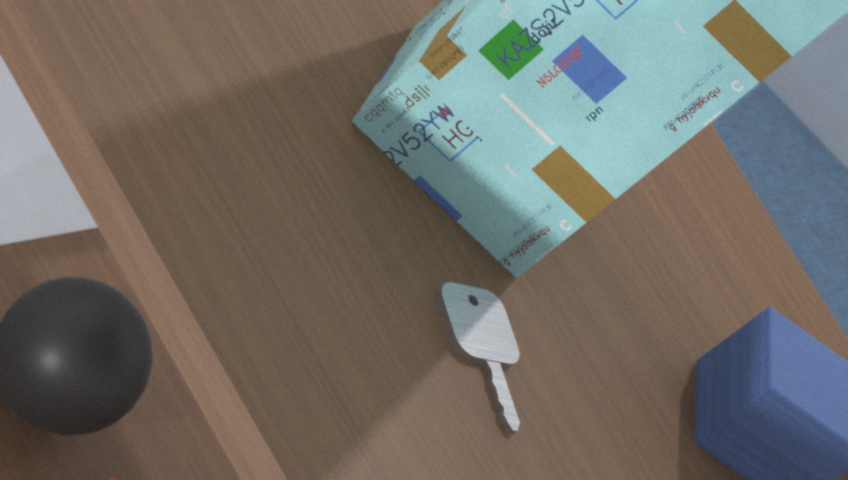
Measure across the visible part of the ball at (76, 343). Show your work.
True size: about 5.7 cm
Endpoints: (76, 277), (76, 434)
Apparent size = 434 - 277 = 157 px
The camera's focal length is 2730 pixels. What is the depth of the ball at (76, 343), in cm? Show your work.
Distance = focal length * true size / apparent size = 2730 * 5.7 / 157 = 99.1 cm
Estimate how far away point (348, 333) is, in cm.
76.3
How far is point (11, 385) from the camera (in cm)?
98.1
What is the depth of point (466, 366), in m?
0.79
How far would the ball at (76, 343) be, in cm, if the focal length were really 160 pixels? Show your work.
Distance = focal length * true size / apparent size = 160 * 5.7 / 157 = 5.8 cm
